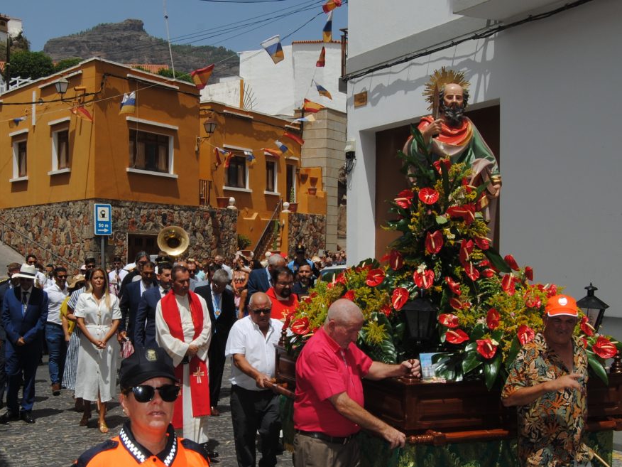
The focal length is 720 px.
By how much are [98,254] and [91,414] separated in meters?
13.5

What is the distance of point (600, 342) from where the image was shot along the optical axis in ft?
15.8

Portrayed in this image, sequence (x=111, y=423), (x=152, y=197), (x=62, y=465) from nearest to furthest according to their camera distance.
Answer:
(x=62, y=465)
(x=111, y=423)
(x=152, y=197)

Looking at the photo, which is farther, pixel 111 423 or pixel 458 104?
pixel 111 423

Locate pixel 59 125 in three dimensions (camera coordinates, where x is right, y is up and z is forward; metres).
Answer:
(-8.24, 3.53, 23.72)

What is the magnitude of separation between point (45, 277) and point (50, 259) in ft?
31.6

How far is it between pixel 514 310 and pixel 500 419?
2.33 ft

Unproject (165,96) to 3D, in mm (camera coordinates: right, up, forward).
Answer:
(-4928, 4651, 24555)

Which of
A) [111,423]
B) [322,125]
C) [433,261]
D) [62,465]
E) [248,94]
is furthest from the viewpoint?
[248,94]

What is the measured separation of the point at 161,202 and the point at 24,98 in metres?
6.21

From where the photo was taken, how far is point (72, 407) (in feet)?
33.2

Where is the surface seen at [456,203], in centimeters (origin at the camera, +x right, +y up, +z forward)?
(101, 21, 497)

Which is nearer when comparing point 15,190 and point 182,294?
point 182,294

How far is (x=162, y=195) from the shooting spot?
80.9ft

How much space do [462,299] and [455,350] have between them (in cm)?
40

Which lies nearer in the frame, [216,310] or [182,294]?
[182,294]

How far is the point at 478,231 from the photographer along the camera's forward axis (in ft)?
16.4

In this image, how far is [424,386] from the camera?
14.0 feet

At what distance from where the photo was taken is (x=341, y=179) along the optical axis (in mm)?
32990

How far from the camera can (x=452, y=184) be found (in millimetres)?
5004

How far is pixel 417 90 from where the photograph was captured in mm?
12182

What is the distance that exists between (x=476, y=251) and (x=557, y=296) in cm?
89

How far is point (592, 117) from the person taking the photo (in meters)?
9.28
